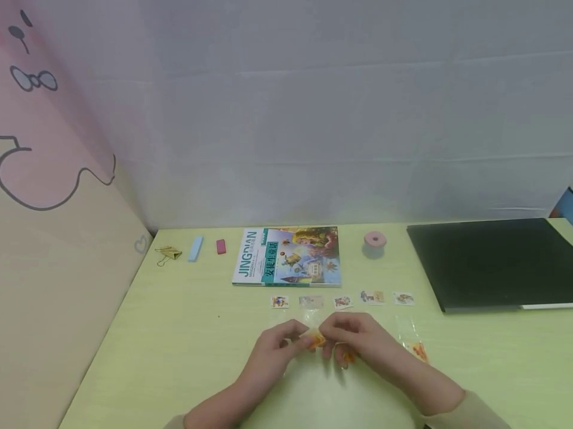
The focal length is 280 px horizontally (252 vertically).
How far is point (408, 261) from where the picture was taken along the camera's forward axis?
24.24 inches

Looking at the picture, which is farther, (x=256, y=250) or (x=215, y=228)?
(x=215, y=228)

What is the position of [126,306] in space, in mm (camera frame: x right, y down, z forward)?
(-345, 220, 604)

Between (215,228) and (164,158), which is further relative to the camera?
(215,228)

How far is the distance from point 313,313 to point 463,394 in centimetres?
25.8

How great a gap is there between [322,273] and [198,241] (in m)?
0.330

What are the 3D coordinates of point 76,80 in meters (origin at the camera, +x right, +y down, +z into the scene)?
(-0.365, -0.258, 0.486)

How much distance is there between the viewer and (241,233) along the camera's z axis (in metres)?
0.709

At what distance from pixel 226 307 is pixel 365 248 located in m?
0.329

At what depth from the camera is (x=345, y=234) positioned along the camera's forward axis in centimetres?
67.4

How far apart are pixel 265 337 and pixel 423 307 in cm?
31.2

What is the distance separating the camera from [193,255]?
690 millimetres

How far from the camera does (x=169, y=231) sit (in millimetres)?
761

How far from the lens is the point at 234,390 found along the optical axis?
377 millimetres

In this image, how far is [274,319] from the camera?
1.840 feet

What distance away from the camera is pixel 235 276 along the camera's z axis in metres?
0.625

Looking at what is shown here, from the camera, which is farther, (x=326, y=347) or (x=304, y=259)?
(x=304, y=259)

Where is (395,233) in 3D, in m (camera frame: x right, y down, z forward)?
(0.253, 0.050, 0.669)

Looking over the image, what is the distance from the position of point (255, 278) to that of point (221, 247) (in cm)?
14.1

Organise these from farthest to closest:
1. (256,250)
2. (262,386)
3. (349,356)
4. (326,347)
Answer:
(256,250) → (349,356) → (326,347) → (262,386)

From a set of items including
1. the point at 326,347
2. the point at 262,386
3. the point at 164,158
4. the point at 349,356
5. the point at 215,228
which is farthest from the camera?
the point at 215,228

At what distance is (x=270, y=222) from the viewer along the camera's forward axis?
684mm

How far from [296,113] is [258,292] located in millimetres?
401
